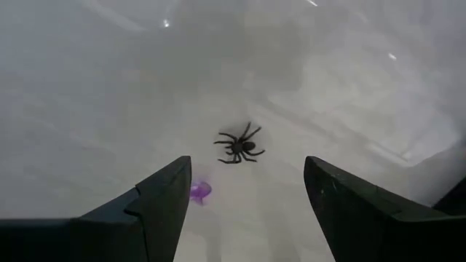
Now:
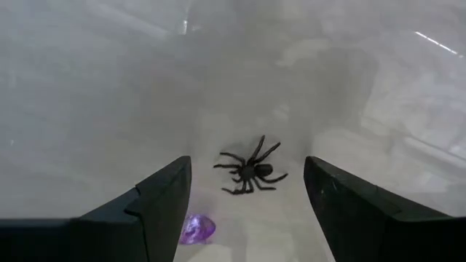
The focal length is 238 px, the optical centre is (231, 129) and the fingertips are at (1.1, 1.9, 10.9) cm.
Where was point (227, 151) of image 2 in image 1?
[224, 131]
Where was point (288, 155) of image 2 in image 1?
[266, 136]
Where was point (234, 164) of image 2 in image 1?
[229, 141]
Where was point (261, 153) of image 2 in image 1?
[248, 133]
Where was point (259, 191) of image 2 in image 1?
[245, 162]
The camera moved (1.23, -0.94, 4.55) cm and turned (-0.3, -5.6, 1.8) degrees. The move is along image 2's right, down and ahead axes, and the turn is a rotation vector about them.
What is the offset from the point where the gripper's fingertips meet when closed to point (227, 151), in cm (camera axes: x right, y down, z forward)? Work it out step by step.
Match in image 1: (224, 131)
Lens distortion: small
Corrected for the turn = (224, 131) rotated by (0.3, 5.6, -1.8) degrees = (247, 130)
Shift in y = 130 - 151 = -21 px
Pixels from centre = 130 - 129 = 1 px
Depth = (focal length × move down - pixels from centre × move ahead) / shift = (238 × (-0.94) - 1 × 4.55) / (-21) = (-223.72 - 4.55) / (-21) = -228.27 / (-21) = 10.9 cm
Right of the camera = (x - centre x) × depth / focal length = (227 - 231) × 10.9 / 238 = -0.2 cm
Down from the camera = (y - centre y) × depth / focal length = (151 - 129) × 10.9 / 238 = 1.0 cm
From the fingertips = (right, down, depth) - fingertips = (-0.2, 1.0, 10.9) - (1.1, 1.9, 10.9) = (-1.3, -0.9, 0.0) cm
Between the fingers? yes
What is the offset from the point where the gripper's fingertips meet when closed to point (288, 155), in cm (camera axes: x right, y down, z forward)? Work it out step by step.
Match in image 1: (266, 136)
Lens distortion: small
Corrected for the turn = (266, 136) rotated by (0.3, 5.6, -1.8) degrees = (290, 133)
Shift in y = 133 - 155 = -22 px
Pixels from centre = 133 - 129 = 4 px
Depth = (focal length × move down - pixels from centre × move ahead) / shift = (238 × (-0.94) - 4 × 4.55) / (-22) = (-223.72 - 18.2) / (-22) = -241.92 / (-22) = 11.0 cm
Right of the camera = (x - centre x) × depth / focal length = (288 - 231) × 11.0 / 238 = 2.6 cm
Down from the camera = (y - centre y) × depth / focal length = (155 - 129) × 11.0 / 238 = 1.2 cm
From the fingertips = (right, down, depth) - fingertips = (2.6, 1.2, 11.0) - (1.1, 1.9, 10.9) = (1.5, -0.7, 0.1) cm
Between the fingers? yes
